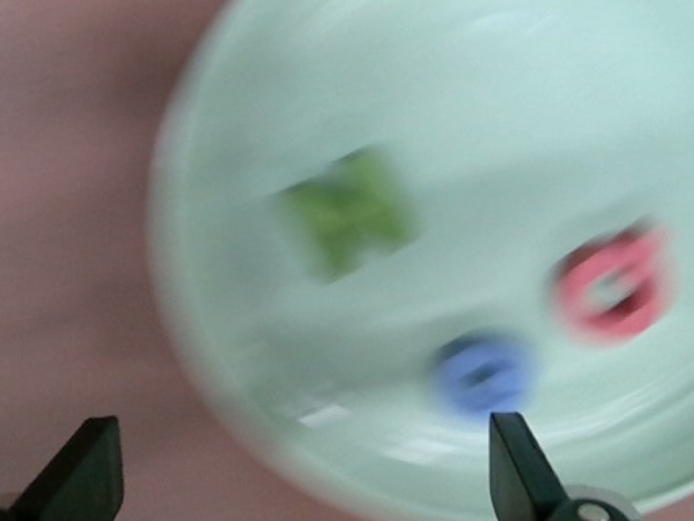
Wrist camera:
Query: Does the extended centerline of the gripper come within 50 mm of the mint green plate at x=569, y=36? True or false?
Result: false
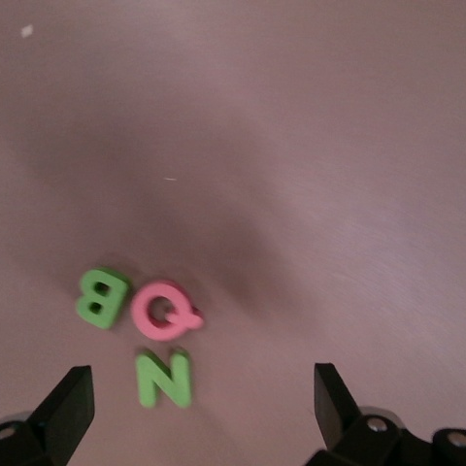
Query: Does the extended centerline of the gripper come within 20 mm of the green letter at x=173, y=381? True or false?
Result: false
